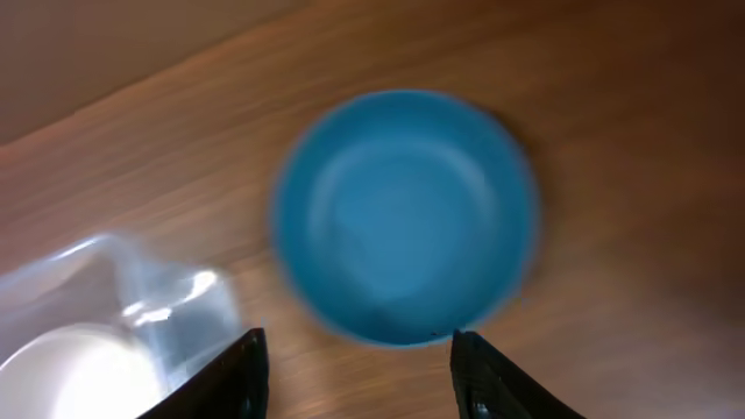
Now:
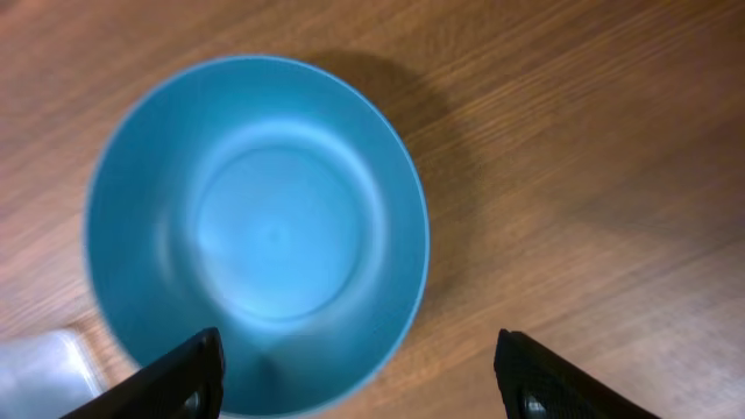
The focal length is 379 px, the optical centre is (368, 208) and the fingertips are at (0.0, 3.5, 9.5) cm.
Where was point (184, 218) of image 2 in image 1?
[328, 196]
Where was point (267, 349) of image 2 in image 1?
[380, 304]
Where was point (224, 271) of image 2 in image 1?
[351, 247]
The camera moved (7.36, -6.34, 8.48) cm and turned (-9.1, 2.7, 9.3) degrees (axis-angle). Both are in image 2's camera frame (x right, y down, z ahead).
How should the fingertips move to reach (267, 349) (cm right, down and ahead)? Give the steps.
Same point in image 1: (380, 304)
Lens distortion: small
Corrected for the turn = (380, 304) rotated by (9.1, -2.7, -9.3) degrees = (372, 240)
Parallax in y = 240 - 349 = -109 px
Pixels from centre = 240 - 208 = 32 px
Depth = (focal length * move down - pixels from centre * move ahead) / parallax = (379 * (-6.34) - 32 * 8.48) / (-109) = (-2402.86 - 271.36) / (-109) = -2674.22 / (-109) = 24.5 cm
Right of the camera = (x - centre x) * depth / focal length = (267 - 368) * 24.5 / 379 = -6.5 cm
Down from the camera = (y - centre y) * depth / focal length = (349 - 208) * 24.5 / 379 = 9.1 cm
From the fingertips = (right, down, depth) - fingertips = (-6.5, 9.1, 24.5) - (0.0, 3.5, 9.5) = (-6.5, 5.6, 15.0) cm
Between the fingers? no
